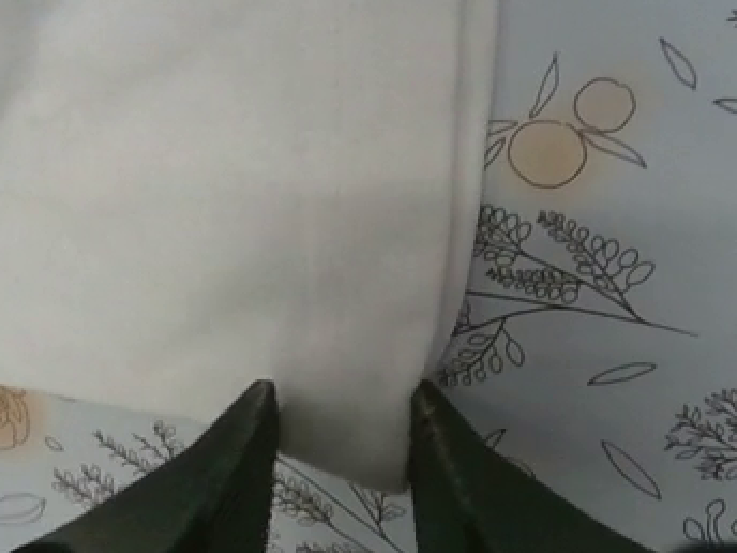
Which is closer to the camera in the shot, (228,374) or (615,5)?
(615,5)

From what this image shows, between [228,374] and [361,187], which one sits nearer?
[361,187]

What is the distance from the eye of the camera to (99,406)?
0.585 ft

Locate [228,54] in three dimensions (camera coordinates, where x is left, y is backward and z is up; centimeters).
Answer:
(2.3, -13.6, 3.6)

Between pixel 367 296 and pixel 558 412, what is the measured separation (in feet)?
0.126

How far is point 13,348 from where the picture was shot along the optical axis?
0.568ft

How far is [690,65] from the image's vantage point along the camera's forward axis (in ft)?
0.386

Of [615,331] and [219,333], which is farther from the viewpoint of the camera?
[219,333]

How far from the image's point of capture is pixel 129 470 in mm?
183

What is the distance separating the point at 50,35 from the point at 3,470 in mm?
108

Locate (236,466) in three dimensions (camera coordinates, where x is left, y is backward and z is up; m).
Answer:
(0.016, -0.102, -0.023)

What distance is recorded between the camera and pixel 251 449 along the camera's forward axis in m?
0.111

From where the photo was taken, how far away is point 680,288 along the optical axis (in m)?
0.130

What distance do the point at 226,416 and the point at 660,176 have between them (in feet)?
0.240

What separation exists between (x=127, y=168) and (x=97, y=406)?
0.189ft

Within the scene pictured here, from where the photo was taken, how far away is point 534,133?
0.128 m

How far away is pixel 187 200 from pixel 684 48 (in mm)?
83

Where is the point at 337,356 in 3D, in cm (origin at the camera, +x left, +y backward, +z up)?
(0.6, -14.8, -1.4)

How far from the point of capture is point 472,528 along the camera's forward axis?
83mm

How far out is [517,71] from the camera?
0.411ft

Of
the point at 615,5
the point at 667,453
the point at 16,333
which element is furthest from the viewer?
the point at 16,333

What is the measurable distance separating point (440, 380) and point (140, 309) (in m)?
0.059

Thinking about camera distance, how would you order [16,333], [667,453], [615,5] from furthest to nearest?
[16,333]
[667,453]
[615,5]
